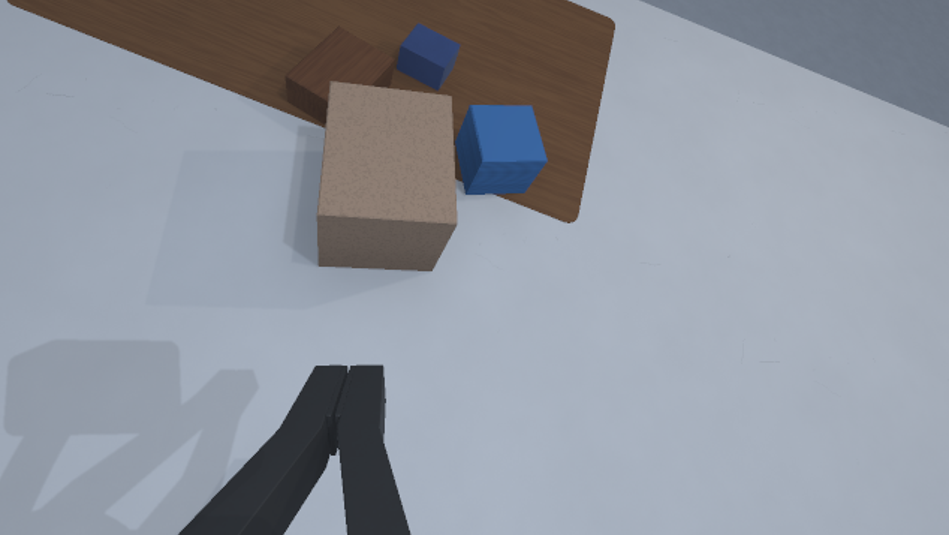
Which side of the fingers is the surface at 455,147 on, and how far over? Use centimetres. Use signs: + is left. -2.8
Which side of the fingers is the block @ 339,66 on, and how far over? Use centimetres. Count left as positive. +5.3
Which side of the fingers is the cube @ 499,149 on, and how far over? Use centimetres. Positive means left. -5.6
